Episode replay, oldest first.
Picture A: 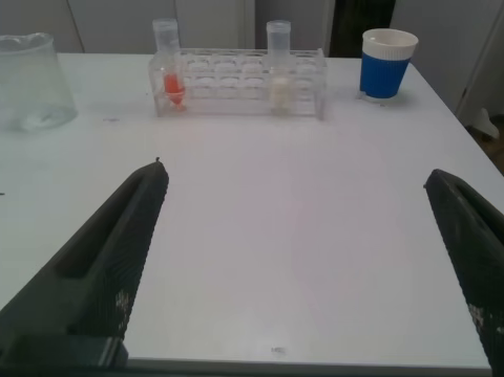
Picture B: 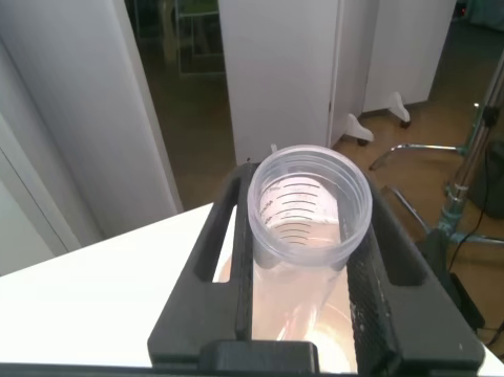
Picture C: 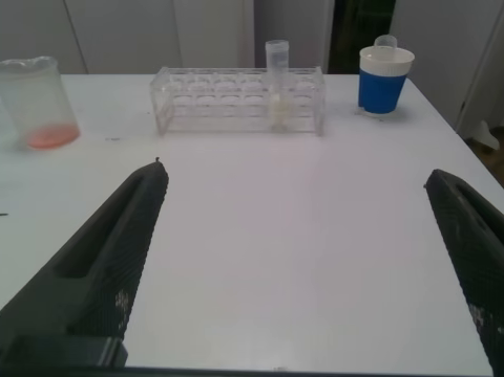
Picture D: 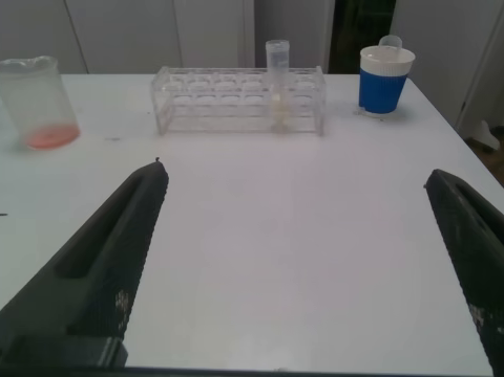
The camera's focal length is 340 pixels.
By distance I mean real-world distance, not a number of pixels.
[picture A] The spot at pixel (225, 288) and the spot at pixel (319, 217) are 11.9 cm apart.
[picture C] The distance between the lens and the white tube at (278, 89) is 47.4 cm.
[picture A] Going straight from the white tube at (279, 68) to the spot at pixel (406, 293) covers 32.9 cm.
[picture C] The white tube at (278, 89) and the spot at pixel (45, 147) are 33.2 cm apart.
